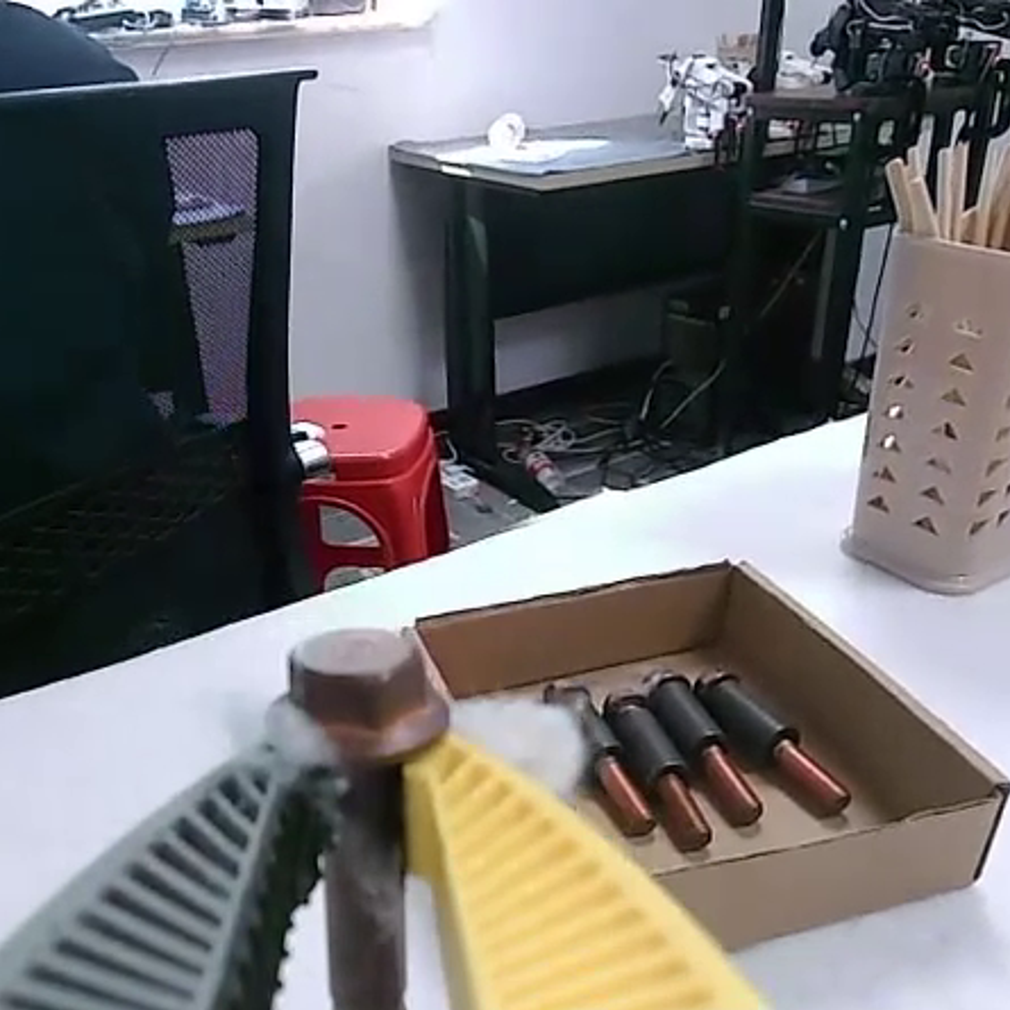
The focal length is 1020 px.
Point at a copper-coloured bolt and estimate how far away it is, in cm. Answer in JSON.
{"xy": [357, 682], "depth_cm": 11.5}
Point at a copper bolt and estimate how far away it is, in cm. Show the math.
Location: (827, 795)
Edges: (776, 746), (842, 812)
Apparent span = √((842 - 776)² + (812 - 746)²) = 93 px
Actual span ≈ 3.2 cm
Depth = focal length × actual span / apparent span = 1020 × 3.2 / 93 = 35.1 cm
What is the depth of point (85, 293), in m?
0.718
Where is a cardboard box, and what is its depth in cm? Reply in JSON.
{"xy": [911, 838], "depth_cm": 30.8}
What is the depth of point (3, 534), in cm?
76.8
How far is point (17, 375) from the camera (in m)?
0.719
